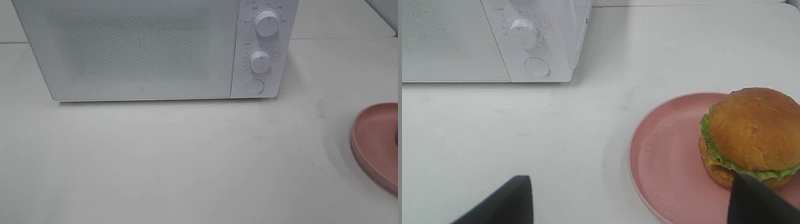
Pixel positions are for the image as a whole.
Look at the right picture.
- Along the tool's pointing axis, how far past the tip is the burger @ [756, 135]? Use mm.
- roughly 211 mm
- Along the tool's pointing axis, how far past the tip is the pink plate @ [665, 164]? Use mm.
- roughly 282 mm
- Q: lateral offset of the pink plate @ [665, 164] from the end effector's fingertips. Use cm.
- 5.0 cm right
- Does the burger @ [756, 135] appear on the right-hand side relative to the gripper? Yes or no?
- yes
